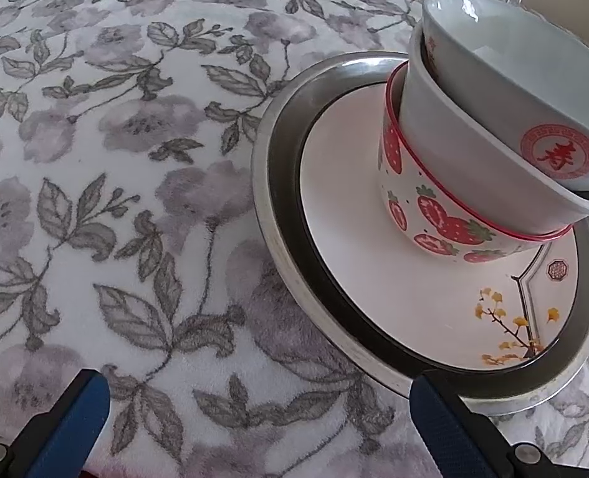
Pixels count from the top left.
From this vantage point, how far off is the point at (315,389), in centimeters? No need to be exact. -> Close to 20 centimeters.
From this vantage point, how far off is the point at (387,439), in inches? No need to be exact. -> About 7 inches from the camera.
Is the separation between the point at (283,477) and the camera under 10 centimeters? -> no
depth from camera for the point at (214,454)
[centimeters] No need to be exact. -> I'd say 17 centimeters.
